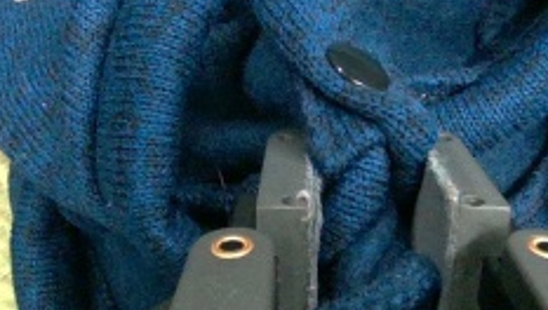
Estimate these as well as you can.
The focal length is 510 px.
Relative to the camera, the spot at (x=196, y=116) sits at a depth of 0.108 m.
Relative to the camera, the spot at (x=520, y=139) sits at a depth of 0.111 m.
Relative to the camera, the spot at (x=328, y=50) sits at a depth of 0.089 m.
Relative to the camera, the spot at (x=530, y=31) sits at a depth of 0.101 m.
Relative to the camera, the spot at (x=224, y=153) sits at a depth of 0.105 m.
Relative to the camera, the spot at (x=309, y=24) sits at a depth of 0.088 m.
